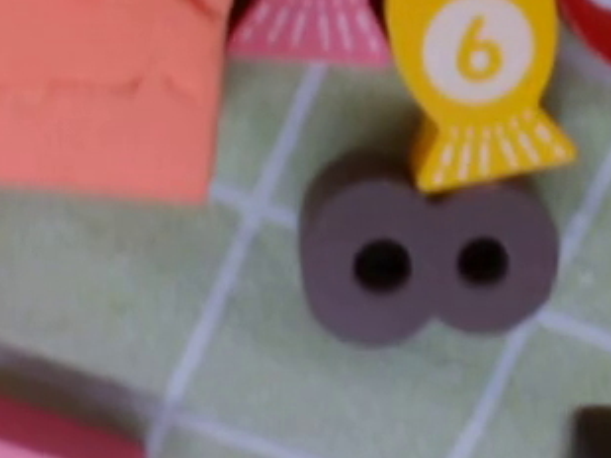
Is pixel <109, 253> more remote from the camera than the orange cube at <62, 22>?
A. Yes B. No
A
